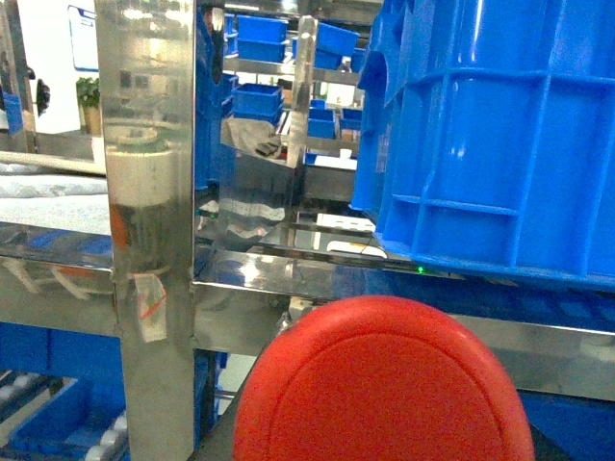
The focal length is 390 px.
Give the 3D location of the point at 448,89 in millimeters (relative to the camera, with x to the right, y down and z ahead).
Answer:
(52, -53, 144)

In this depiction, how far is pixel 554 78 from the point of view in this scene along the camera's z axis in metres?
0.14

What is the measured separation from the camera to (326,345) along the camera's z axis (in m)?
0.07

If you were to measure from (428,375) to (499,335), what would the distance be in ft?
0.47

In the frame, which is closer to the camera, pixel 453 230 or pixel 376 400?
pixel 376 400

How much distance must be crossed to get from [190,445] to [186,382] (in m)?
0.04

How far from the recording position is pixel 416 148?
164 millimetres

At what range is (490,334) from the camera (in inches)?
6.96

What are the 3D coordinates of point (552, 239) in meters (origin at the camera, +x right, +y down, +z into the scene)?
(0.095, 0.003, 0.148)

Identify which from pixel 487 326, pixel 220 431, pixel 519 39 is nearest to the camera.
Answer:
pixel 220 431

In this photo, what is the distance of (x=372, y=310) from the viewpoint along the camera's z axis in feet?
0.22

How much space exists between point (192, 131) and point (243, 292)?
7.5 cm

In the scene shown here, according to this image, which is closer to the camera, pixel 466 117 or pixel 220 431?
pixel 220 431

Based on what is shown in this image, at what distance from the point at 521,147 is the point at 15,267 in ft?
0.75

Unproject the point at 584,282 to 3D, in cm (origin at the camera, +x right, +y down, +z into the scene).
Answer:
(10.9, 2.0, 14.9)

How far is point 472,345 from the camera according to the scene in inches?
2.65

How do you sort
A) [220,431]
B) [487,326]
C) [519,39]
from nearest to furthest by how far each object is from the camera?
[220,431] < [519,39] < [487,326]

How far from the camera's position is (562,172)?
14.4cm

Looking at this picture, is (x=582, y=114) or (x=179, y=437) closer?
(x=582, y=114)

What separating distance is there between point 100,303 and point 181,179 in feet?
0.25

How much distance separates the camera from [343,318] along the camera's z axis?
0.221 feet

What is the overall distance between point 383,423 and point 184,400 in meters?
0.17

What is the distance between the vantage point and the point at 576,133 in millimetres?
141
